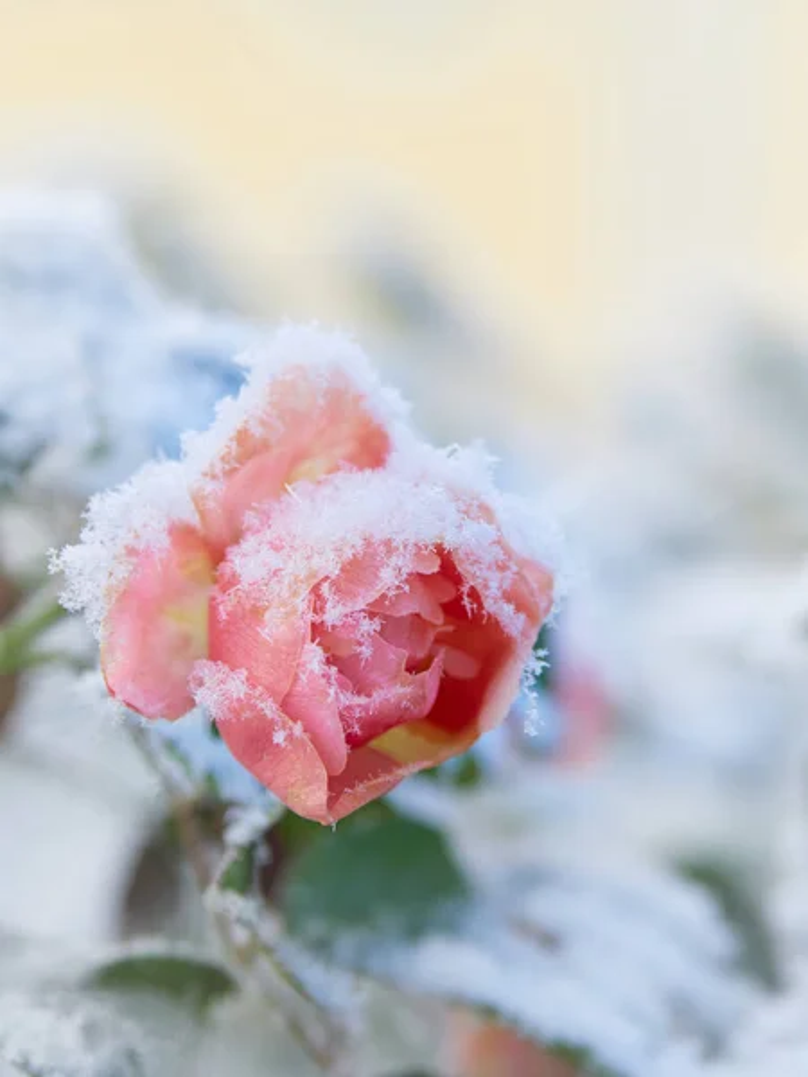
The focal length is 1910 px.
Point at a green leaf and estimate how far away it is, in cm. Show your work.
Pixel: (372, 880)
Opposite edges: (281, 898), (456, 864)
Size in the image = √((456 − 281)² + (898 − 864)²) = 178 px
Actual size ≈ 2.5 cm
Depth = focal length × actual size ÷ size in the image = 1910 × 2.5 ÷ 178 = 26.8 cm
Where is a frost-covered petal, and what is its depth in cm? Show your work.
Pixel: (286, 444)
Opposite edges: (198, 508), (365, 388)
Size in the image = √((365 − 198)² + (508 − 388)²) = 206 px
Actual size ≈ 2.1 cm
Depth = focal length × actual size ÷ size in the image = 1910 × 2.1 ÷ 206 = 19.5 cm
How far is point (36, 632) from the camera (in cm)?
22.2
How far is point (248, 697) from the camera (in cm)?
17.9
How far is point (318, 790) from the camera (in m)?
0.174
